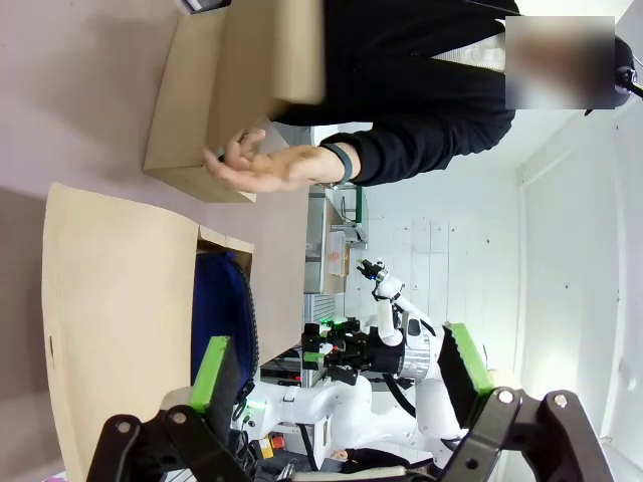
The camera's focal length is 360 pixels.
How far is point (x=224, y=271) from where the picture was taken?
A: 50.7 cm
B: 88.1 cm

A

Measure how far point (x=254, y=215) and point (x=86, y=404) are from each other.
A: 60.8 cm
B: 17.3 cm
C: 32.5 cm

A

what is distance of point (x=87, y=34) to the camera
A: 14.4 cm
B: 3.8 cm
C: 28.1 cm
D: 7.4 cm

C

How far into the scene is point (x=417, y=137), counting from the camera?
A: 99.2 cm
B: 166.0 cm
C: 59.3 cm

C

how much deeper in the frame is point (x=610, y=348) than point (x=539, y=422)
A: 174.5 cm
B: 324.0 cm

A

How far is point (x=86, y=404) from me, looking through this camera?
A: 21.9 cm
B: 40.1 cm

A

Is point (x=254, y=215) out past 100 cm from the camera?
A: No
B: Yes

A

